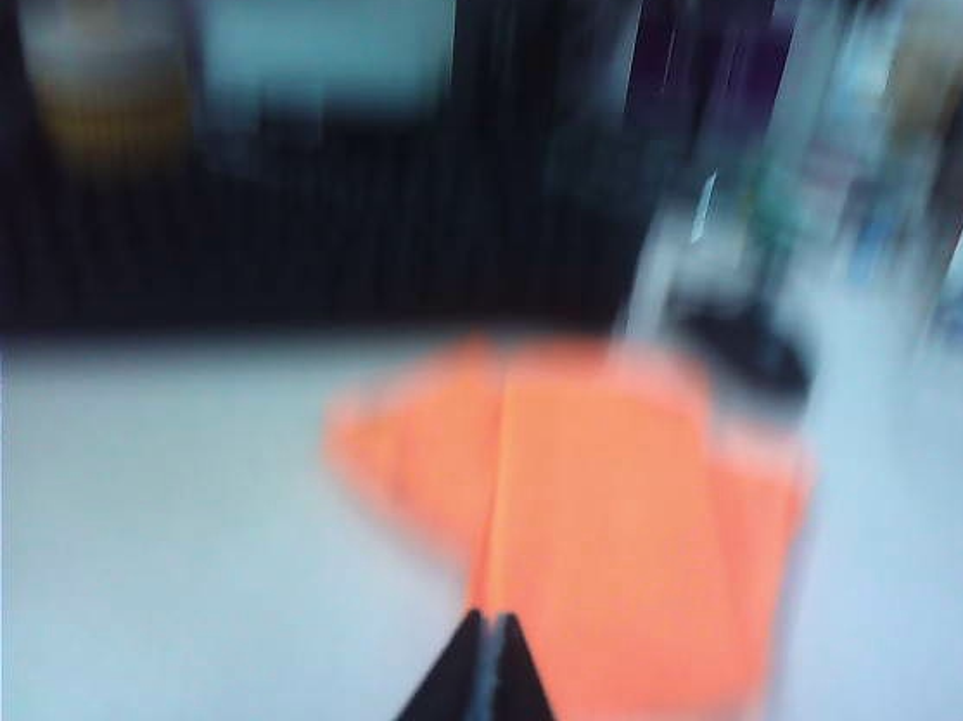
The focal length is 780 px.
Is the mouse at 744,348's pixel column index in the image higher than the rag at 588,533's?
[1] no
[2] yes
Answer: 2
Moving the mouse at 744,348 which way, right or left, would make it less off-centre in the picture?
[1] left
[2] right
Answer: 1
